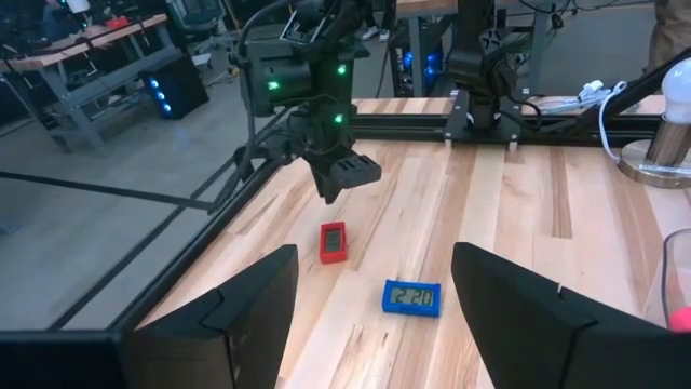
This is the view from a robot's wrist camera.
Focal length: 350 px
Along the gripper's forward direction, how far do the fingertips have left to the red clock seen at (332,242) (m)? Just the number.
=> 0.341
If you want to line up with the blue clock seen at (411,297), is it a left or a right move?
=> right
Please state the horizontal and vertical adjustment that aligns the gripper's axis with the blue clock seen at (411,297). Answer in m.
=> right: 0.061, down: 0.183
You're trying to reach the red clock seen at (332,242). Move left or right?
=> left
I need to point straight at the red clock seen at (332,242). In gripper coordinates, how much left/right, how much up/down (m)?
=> left: 0.034, down: 0.169
